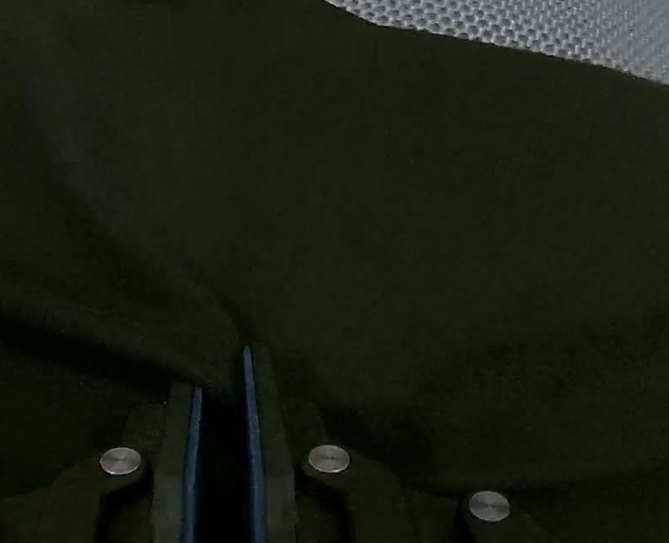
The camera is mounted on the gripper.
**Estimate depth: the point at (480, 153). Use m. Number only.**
0.147

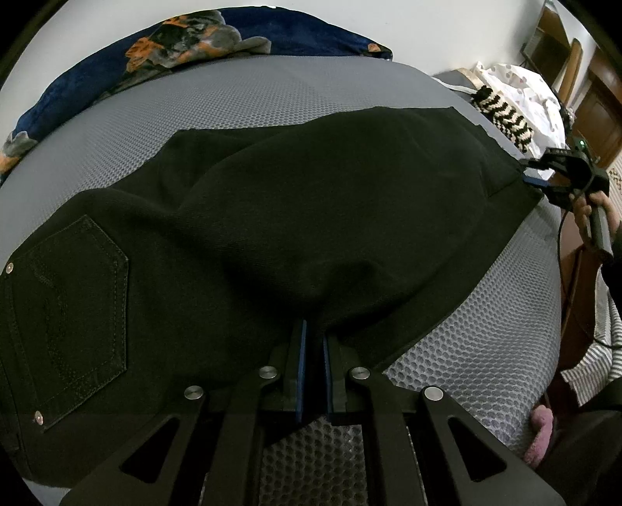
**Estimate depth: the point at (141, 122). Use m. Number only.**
0.193

